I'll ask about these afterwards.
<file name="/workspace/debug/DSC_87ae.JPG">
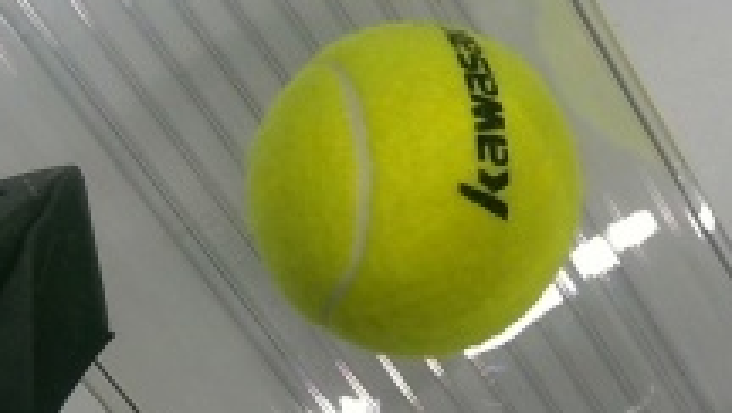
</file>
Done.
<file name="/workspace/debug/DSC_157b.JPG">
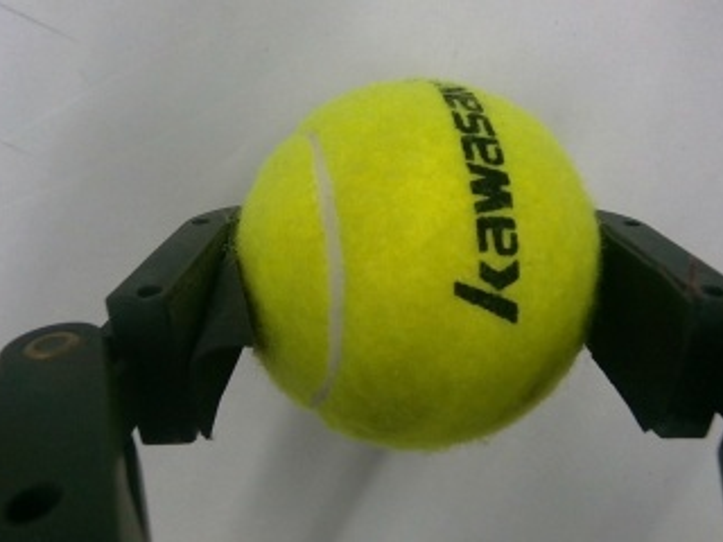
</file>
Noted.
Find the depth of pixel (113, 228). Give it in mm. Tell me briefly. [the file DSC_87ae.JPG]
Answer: The range from the camera to pixel (113, 228) is 188 mm.
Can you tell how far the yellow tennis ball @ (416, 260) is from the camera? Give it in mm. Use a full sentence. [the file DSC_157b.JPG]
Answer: The image puts the yellow tennis ball @ (416, 260) at a depth of 56 mm.
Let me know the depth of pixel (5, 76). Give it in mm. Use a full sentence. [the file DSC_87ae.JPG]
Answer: Relative to the camera, pixel (5, 76) sits at a depth of 182 mm.
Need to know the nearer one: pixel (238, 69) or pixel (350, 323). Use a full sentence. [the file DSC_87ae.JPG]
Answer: The nearer to the camera, of pixel (238, 69) and pixel (350, 323), is pixel (350, 323).
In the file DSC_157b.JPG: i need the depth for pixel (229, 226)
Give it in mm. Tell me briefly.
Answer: Measured from the camera, pixel (229, 226) is 94 mm away.
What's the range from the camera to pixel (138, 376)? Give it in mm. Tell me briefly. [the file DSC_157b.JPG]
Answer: The distance from the camera to pixel (138, 376) is 71 mm.
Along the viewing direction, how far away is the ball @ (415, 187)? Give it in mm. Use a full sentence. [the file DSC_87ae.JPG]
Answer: The z-distance from the camera to the ball @ (415, 187) is 119 mm.
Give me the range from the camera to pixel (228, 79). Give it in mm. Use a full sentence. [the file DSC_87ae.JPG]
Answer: The estimated depth of pixel (228, 79) from the camera is 183 mm.
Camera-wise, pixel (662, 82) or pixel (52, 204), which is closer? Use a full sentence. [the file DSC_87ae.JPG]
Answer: Of pixel (662, 82) and pixel (52, 204), the lower depth value goes to pixel (52, 204).
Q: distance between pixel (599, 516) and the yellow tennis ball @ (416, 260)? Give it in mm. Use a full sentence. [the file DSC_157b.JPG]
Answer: The vector from pixel (599, 516) to the yellow tennis ball @ (416, 260) has a length of 138 mm.
